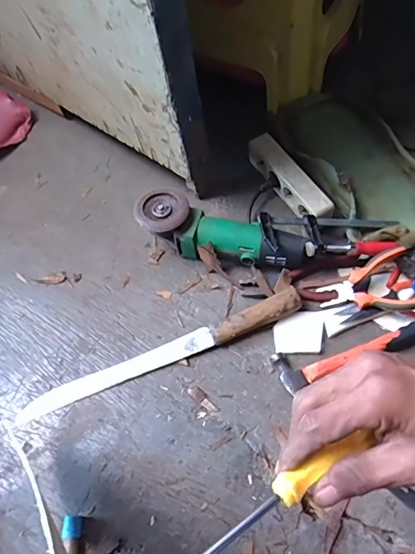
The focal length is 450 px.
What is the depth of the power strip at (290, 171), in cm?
78.8
